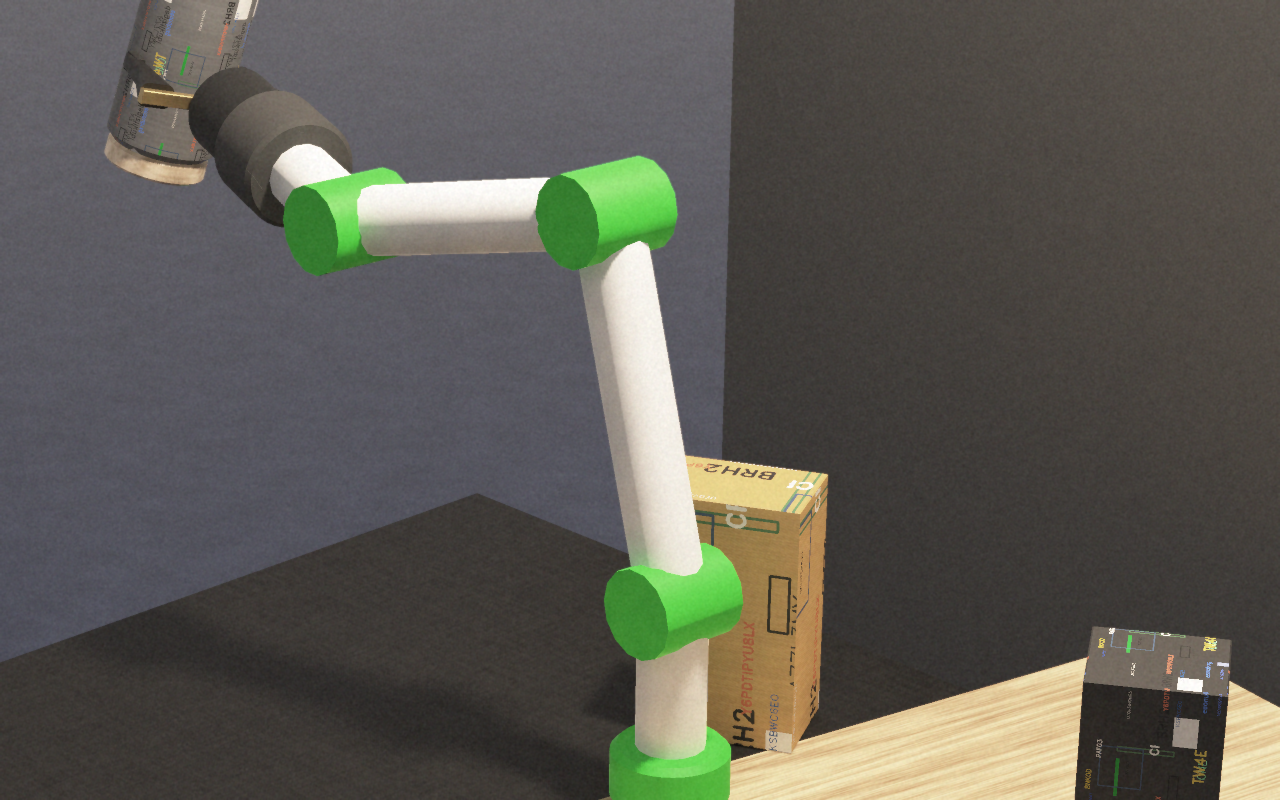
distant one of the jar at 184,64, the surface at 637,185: jar at 184,64
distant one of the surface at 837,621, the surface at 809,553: surface at 837,621
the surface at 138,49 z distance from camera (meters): 1.96
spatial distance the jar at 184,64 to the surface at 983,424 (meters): 0.65
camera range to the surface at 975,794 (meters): 1.79
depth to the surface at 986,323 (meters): 2.20
